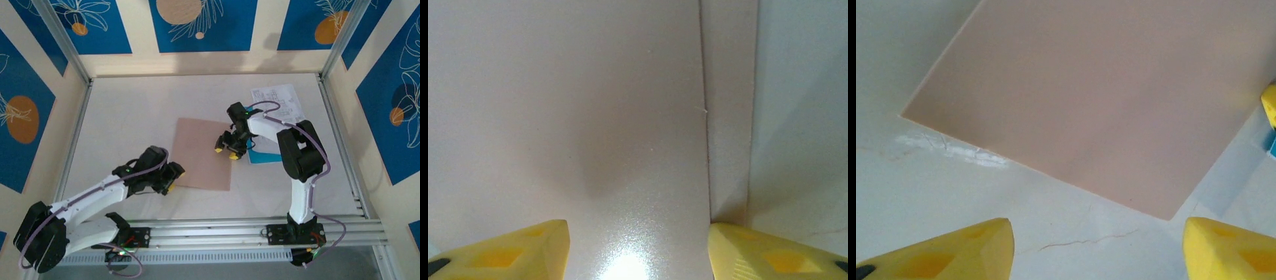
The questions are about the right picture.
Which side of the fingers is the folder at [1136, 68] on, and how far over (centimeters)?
Probably 2.2 centimeters right.
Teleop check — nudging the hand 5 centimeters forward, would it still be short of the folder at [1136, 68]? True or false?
True.
